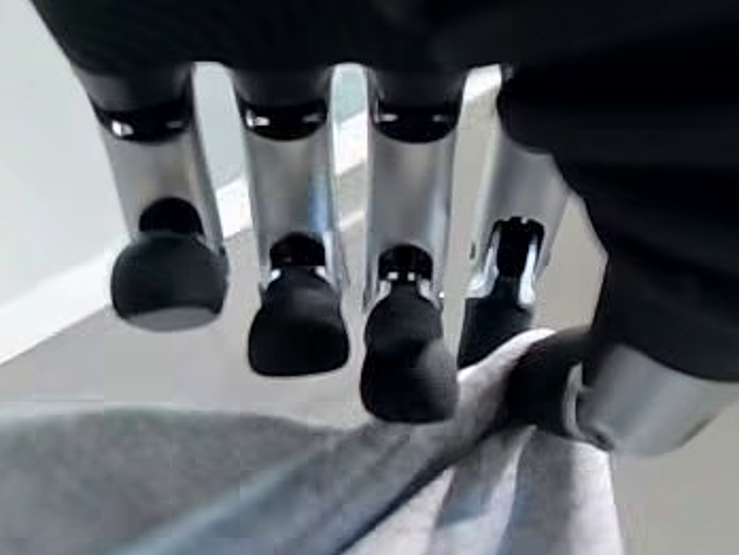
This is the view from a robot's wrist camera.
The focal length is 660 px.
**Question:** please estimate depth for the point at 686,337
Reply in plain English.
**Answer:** The distance from the camera to the point at 686,337 is 7.2 centimeters.

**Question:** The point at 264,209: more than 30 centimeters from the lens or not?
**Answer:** No

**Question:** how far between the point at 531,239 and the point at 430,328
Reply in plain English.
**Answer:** Measured in 3D, the distance from the point at 531,239 to the point at 430,328 is 3.0 centimeters.

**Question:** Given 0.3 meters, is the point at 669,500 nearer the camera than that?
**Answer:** No

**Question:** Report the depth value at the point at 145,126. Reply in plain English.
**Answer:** The point at 145,126 sits 11.0 centimeters from the camera.

